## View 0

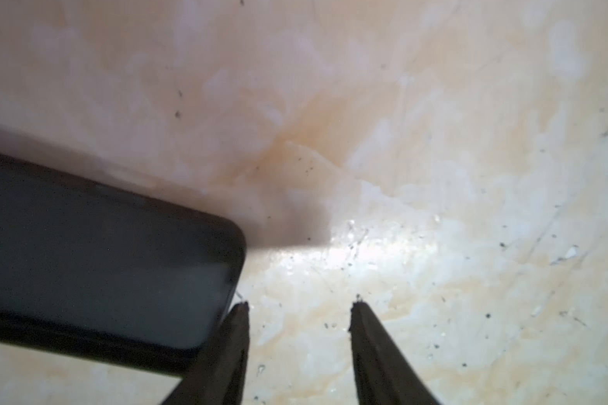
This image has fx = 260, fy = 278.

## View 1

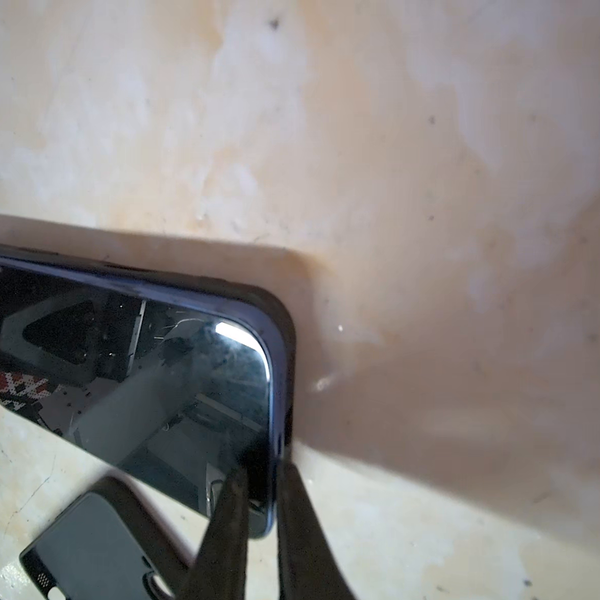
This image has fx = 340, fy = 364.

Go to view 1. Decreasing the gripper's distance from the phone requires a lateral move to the left.
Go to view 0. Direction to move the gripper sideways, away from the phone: right.
